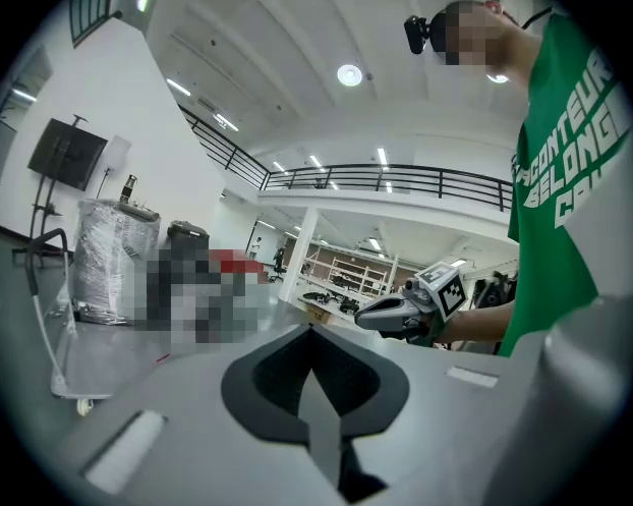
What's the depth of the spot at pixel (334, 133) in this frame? Close to 15.6 ft.
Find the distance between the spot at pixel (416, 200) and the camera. That's 7.9 ft.
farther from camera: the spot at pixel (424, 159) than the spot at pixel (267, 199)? no
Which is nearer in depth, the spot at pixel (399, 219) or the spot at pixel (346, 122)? The spot at pixel (399, 219), I think.
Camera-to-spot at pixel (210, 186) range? Around 7.6 ft.
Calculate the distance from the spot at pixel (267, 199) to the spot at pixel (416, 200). Somewhere around 13.5 ft.
